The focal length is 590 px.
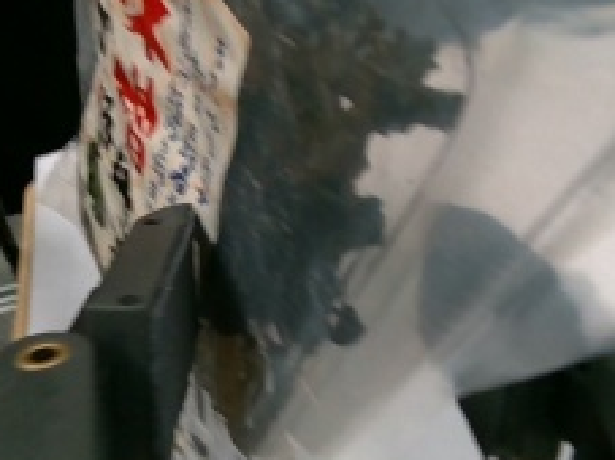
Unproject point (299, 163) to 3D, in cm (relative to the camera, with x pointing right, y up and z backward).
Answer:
(-0.2, 1.1, -10.0)

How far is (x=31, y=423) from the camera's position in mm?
56

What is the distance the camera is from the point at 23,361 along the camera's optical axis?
0.07 metres

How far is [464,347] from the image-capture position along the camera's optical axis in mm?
76

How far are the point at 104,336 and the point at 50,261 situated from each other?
11.15 inches

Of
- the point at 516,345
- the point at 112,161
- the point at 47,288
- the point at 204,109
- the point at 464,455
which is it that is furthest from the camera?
the point at 47,288

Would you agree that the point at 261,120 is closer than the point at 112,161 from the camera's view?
Yes

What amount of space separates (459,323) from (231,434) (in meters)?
0.08

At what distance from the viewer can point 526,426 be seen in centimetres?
8.0

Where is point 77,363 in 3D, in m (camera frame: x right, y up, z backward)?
(-0.026, -0.015, -0.065)

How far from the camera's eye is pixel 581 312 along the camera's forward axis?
7.1 centimetres

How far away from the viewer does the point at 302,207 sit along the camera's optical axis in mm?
102

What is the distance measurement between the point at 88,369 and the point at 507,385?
52 millimetres

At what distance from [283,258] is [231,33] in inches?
1.69

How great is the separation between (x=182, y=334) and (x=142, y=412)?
17 mm

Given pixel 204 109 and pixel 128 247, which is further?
pixel 204 109

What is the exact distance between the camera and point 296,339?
112 millimetres

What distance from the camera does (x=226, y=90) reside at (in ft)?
0.37

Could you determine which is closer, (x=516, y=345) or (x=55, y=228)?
(x=516, y=345)

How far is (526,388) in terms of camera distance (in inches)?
3.06

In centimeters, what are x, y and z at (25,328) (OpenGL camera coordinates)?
(-14.5, -5.1, -29.3)

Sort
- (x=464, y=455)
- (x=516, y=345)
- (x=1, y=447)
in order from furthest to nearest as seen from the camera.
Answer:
(x=464, y=455), (x=516, y=345), (x=1, y=447)

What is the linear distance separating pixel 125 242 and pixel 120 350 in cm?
2.3
